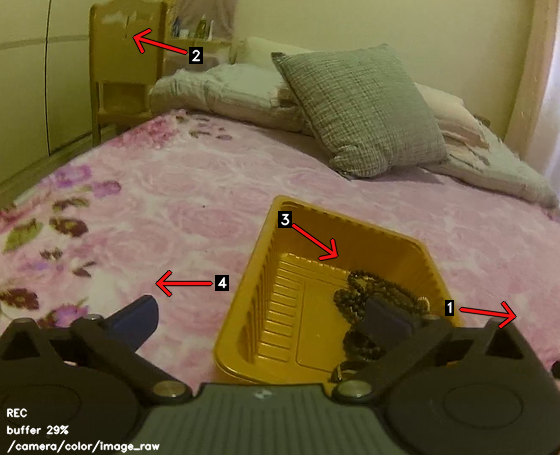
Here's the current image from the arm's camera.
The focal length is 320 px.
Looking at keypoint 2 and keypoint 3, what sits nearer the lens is keypoint 3.
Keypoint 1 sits 15.3in from the camera.
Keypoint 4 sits 12.2in from the camera.
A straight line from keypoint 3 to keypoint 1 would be 12.7in long.
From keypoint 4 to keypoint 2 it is 46.9in.
